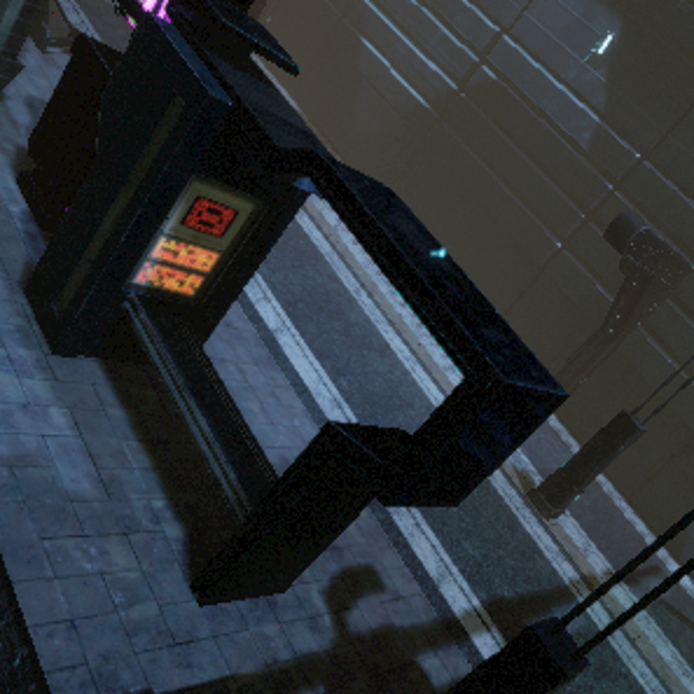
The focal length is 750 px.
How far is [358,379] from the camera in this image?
13191 millimetres

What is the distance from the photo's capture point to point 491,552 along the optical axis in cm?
1132

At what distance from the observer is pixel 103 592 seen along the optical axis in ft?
21.7

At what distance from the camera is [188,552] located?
758 cm

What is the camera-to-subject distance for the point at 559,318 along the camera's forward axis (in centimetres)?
1932

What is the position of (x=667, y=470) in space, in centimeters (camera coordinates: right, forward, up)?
(765, 1682, -298)

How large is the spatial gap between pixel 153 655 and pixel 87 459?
7.42ft

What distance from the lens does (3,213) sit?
1043cm

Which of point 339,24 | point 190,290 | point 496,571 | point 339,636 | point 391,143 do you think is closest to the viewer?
point 339,636

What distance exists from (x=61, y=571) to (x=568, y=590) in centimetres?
849

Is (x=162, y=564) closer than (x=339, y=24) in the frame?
Yes

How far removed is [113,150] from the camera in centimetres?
847

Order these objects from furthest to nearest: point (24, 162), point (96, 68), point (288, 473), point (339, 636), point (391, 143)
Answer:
point (391, 143) → point (24, 162) → point (96, 68) → point (339, 636) → point (288, 473)

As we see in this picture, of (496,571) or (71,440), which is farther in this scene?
(496,571)

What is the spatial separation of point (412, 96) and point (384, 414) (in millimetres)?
13855

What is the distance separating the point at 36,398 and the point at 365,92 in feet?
64.0

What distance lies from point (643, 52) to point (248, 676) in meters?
18.1

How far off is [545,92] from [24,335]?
1611 centimetres

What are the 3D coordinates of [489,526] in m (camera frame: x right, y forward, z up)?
(2.40, 11.94, -3.02)

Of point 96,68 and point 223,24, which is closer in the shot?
point 223,24

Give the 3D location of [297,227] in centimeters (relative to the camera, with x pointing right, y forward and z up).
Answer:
(-98, 1733, 254)

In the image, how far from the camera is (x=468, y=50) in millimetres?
22463

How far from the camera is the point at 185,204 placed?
8.41 meters
